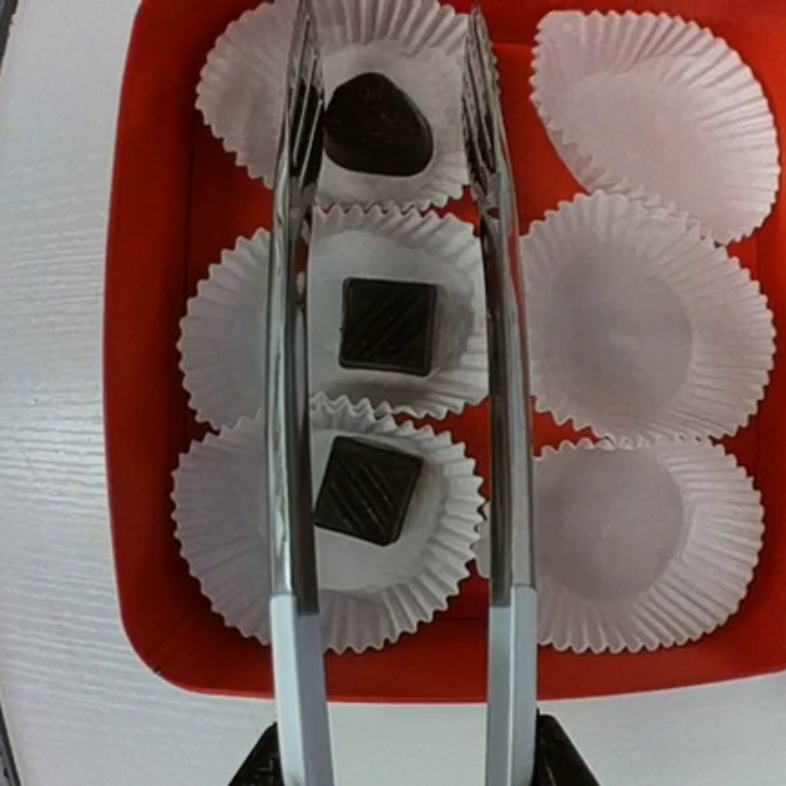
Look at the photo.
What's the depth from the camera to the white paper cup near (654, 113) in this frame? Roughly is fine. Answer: about 17 cm
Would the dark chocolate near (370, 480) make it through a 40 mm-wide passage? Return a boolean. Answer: true
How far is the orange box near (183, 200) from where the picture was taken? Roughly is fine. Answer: about 17 cm
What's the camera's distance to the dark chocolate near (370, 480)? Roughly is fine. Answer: about 17 cm
